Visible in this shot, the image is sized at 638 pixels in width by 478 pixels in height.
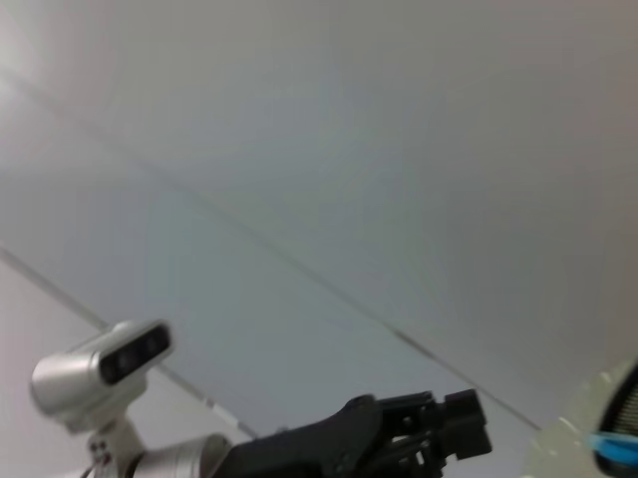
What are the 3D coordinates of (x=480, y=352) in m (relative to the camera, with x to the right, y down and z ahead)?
(0.154, 0.111, 0.602)

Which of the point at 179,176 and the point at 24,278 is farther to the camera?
the point at 24,278

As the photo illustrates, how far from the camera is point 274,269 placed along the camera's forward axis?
27.07 inches

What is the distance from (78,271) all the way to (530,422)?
0.665m

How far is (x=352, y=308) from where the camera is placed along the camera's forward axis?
660 millimetres

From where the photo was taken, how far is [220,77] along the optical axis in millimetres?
566

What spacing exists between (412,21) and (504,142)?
0.382ft

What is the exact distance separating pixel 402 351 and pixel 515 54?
1.129 ft

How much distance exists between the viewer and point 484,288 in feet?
1.823

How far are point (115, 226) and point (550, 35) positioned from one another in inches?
23.11

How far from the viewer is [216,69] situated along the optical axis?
0.563 m

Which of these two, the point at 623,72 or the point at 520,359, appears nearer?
the point at 623,72

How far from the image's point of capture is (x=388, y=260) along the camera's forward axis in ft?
1.950

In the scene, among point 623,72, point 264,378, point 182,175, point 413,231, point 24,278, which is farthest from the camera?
point 24,278

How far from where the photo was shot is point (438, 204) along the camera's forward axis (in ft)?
1.738

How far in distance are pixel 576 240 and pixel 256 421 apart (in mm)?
588

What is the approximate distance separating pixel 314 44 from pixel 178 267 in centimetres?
38.6

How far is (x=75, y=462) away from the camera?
0.849m

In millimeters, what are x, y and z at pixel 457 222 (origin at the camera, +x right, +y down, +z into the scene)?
(115, -16, 531)

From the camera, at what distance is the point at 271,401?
0.856 meters

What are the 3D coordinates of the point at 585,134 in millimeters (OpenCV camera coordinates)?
(188, -76, 440)

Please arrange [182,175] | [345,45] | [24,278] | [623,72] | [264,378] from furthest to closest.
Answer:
[24,278]
[264,378]
[182,175]
[345,45]
[623,72]

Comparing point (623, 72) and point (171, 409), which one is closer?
point (623, 72)
